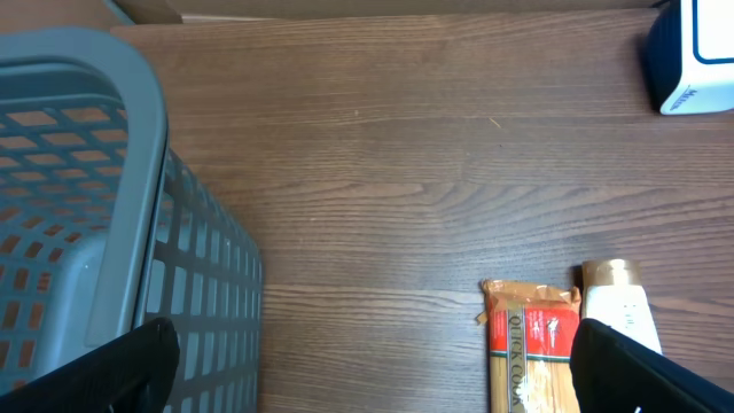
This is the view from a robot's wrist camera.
Of the pasta pack and the grey basket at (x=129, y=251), which do my fingertips lie closer to? -> That's the grey basket.
